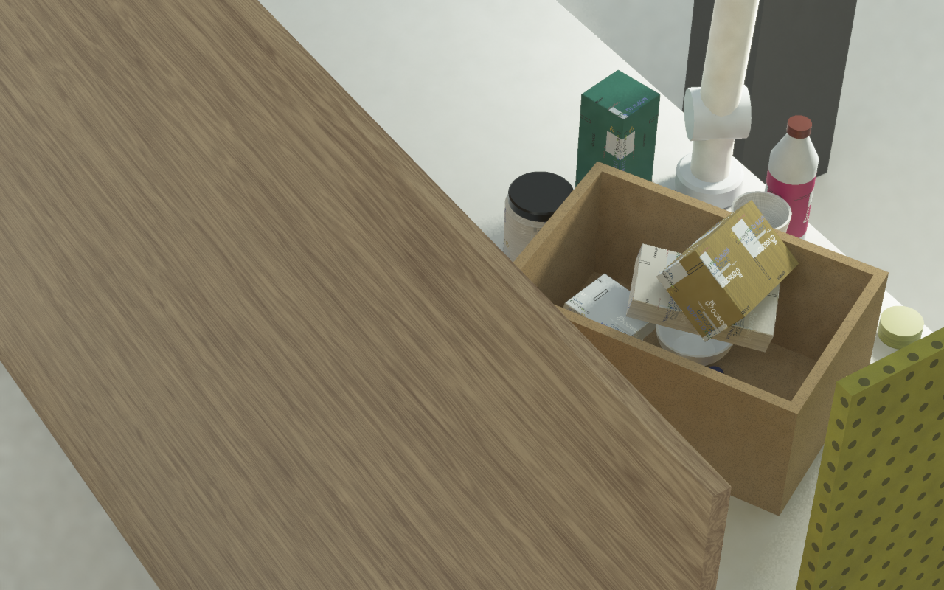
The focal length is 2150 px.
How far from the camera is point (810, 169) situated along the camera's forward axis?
267.9cm

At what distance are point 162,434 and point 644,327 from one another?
0.96 meters

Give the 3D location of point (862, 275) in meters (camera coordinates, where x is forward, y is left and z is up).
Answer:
(2.493, -0.452, 0.023)

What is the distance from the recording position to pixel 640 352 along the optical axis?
7.853 ft

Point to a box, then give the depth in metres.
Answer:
[728,271], 2.425 metres

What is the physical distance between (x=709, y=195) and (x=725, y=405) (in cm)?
48.8

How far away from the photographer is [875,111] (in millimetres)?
4473

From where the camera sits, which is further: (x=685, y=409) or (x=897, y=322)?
(x=897, y=322)

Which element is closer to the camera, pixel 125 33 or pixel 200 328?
pixel 125 33

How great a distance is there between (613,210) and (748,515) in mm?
427

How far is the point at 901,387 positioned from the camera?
1864 millimetres

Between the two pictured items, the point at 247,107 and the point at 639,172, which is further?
the point at 639,172

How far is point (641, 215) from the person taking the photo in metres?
2.62

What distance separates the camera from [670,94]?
177.30 inches

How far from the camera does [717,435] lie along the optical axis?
2413 millimetres

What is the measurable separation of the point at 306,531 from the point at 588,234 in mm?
530

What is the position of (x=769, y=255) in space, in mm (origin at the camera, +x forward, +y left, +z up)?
(2490, -344, 46)

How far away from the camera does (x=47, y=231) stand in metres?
3.29
